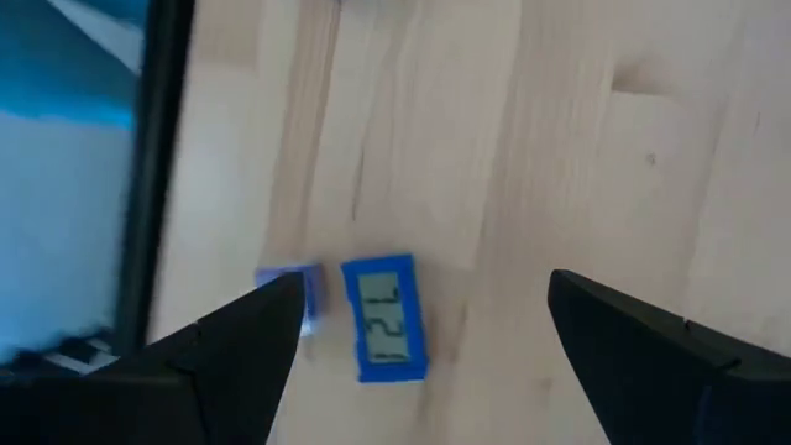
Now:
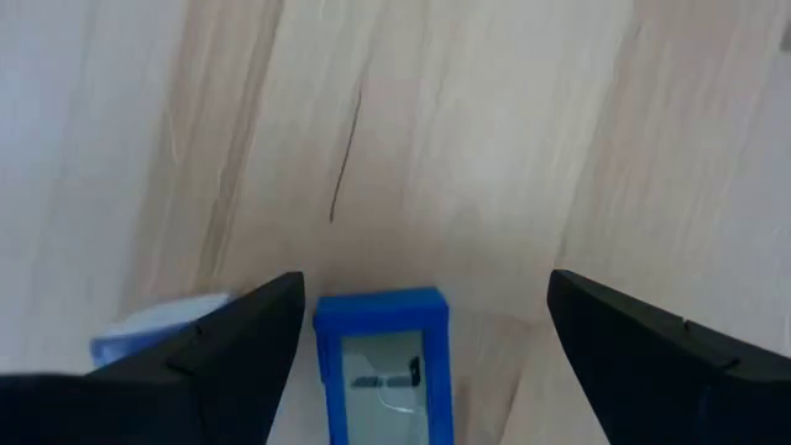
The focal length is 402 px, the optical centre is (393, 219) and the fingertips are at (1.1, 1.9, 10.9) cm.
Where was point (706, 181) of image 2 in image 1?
[573, 173]
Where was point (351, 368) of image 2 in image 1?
[364, 293]
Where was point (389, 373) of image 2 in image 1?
[383, 296]
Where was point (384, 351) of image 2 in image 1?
[380, 284]
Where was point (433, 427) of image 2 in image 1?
[407, 327]
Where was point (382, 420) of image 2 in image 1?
[382, 321]
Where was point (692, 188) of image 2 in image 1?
[564, 179]
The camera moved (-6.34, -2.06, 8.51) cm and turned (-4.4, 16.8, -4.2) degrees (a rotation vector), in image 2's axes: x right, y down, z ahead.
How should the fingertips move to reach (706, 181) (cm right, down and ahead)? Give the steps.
In image 1: (573, 173)
Lens distortion: small
With the camera's turn undone = (573, 173) rotated by (4.4, -16.8, 4.2) degrees = (449, 155)
Disparity in x = 449 − 706 = -257 px
Pixels from centre = 449 − 393 = 56 px
Depth = (focal length × move right − pixels from centre × move ahead) / disparity = (402 × (-6.34) − 56 × 8.51) / (-257) = (-2548.68 − 476.56) / (-257) = -3025.24 / (-257) = 11.8 cm
Right of the camera = (x − centre x) × depth / focal length = (706 − 393) × 11.8 / 402 = 9.2 cm
Down from the camera = (y − centre y) × depth / focal length = (181 − 219) × 11.8 / 402 = -1.1 cm
Offset = (right, down, depth) − fingertips = (9.2, -1.1, 11.8) − (1.1, 1.9, 10.9) = (8.1, -3.0, 0.9) cm
Between the fingers? no
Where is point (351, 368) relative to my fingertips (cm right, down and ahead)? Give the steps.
In image 1: (364, 293)
Lens distortion: small
With the camera's turn undone = (364, 293) rotated by (4.4, -16.8, 4.2) degrees = (236, 258)
Disparity in x = 236 − 351 = -115 px
Pixels from centre = 236 − 393 = -157 px
Depth = (focal length × move right − pixels from centre × move ahead) / disparity = (402 × (-6.34) − (-157) × 8.51) / (-115) = (-2548.68 − (-1336.07)) / (-115) = -1212.61 / (-115) = 10.5 cm
Right of the camera = (x − centre x) × depth / focal length = (351 − 393) × 10.5 / 402 = -1.1 cm
Down from the camera = (y − centre y) × depth / focal length = (368 − 219) × 10.5 / 402 = 3.9 cm
Offset = (right, down, depth) − fingertips = (-1.1, 3.9, 10.5) − (1.1, 1.9, 10.9) = (-2.2, 2.0, -0.4) cm
Between the fingers? maybe
